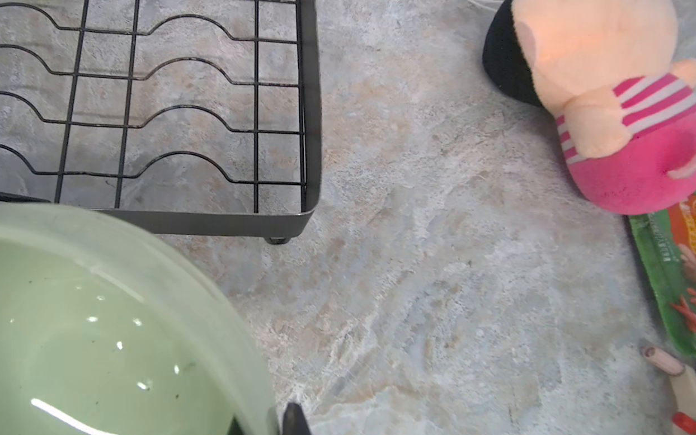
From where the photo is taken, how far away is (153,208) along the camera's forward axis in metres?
0.24

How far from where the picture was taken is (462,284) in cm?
30.2

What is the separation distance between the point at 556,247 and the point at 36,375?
13.56 inches

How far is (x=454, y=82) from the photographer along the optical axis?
0.35m

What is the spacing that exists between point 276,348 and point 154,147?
160mm

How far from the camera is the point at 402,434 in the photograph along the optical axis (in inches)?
10.31

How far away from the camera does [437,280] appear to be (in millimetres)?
298

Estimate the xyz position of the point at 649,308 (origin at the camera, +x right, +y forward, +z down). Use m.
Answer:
(0.223, 0.340, 0.064)

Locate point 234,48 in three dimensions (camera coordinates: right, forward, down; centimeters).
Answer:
(-9.4, 29.3, -12.9)

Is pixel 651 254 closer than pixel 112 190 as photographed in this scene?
No

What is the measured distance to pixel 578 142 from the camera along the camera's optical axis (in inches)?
11.94

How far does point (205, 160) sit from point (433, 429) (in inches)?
9.22

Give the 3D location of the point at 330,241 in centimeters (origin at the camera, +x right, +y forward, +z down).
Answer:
(-1.5, 28.1, 1.7)

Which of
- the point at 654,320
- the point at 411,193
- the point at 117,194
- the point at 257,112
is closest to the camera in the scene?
the point at 117,194

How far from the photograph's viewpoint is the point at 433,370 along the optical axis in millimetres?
279

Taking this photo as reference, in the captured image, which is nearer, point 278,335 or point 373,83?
point 278,335

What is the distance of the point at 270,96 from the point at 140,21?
12.0 centimetres

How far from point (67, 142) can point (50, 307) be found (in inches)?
7.66

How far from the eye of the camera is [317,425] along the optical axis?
0.25 m

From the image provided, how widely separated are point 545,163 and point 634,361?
150mm

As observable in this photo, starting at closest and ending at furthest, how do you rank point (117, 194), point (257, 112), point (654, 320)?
1. point (117, 194)
2. point (257, 112)
3. point (654, 320)

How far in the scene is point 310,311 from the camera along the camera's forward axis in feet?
0.87

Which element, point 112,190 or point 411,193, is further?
point 411,193
